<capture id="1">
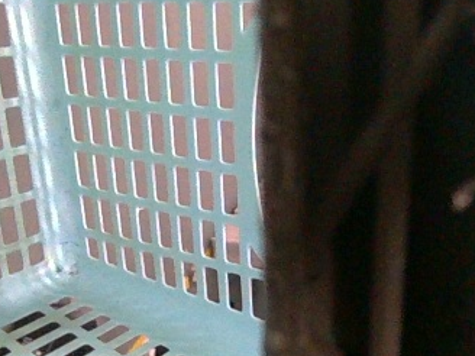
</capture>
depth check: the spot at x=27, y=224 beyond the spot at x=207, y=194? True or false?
true

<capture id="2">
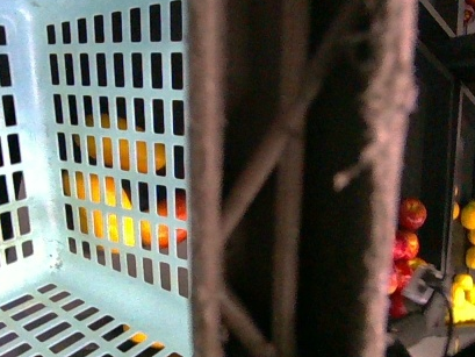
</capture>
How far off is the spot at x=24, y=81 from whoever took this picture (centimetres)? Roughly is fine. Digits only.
32

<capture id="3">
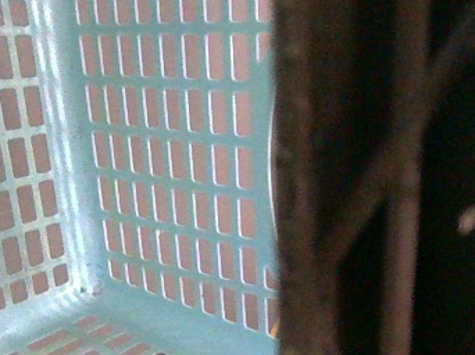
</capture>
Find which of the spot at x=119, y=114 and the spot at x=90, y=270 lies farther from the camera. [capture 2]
spot at x=90, y=270

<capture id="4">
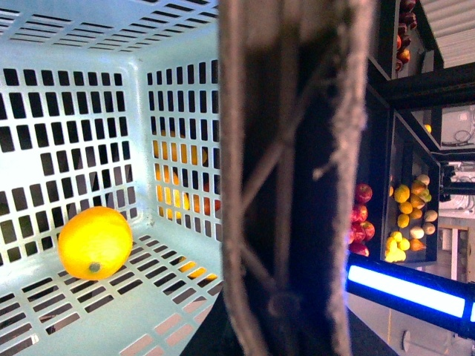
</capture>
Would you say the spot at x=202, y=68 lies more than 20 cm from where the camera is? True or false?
true

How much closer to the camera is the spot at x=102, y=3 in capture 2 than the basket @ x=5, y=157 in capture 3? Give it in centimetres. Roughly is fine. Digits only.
5

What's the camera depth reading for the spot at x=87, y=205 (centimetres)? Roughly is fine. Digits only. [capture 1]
37

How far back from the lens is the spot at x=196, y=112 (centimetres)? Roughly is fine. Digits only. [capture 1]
29

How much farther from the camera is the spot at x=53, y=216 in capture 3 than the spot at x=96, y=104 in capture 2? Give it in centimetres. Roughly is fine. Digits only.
5

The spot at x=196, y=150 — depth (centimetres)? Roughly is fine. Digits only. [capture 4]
29

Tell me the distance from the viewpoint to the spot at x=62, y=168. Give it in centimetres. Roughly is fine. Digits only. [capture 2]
33

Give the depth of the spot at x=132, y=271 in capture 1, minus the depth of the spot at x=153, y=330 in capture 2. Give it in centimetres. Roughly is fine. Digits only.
5

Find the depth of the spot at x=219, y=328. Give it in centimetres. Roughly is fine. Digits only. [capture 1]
31

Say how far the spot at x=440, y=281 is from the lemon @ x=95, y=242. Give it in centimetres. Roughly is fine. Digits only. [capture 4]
36

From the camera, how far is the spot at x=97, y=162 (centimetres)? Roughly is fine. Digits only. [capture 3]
35

